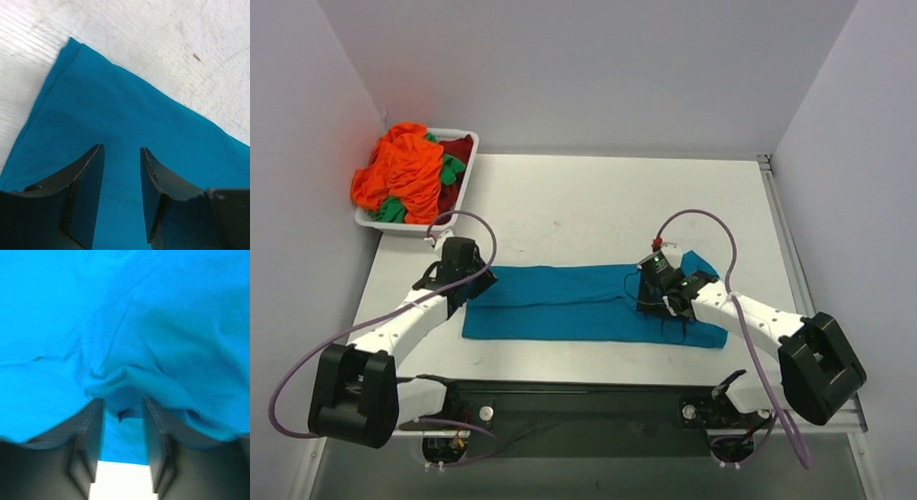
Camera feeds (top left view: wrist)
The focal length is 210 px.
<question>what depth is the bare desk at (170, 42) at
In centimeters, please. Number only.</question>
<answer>20.2</answer>
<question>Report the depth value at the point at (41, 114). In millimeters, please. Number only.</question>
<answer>170</answer>
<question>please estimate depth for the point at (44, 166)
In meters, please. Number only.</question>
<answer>0.180</answer>
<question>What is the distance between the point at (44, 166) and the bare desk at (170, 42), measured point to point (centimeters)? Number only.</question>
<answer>16.8</answer>
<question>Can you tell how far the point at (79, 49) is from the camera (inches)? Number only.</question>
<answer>6.7</answer>
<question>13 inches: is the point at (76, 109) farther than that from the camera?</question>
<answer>No.</answer>
